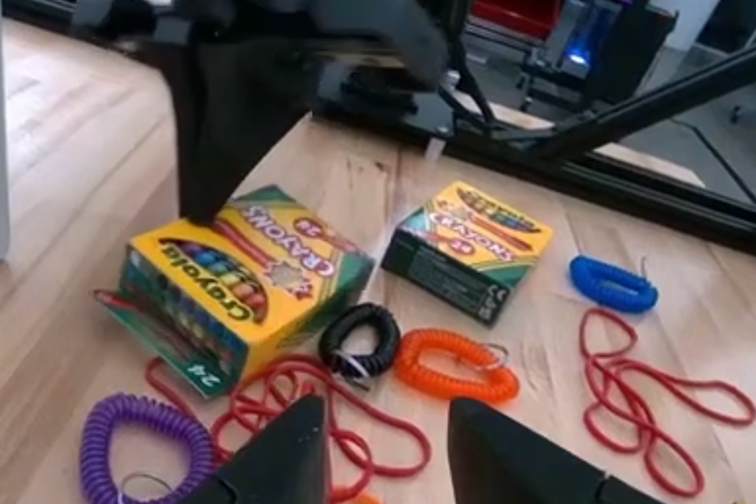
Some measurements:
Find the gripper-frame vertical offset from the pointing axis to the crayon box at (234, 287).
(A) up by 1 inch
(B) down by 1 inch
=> B
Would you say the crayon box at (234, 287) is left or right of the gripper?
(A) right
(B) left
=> B
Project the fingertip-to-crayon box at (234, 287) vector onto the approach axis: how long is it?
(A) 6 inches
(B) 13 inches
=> A
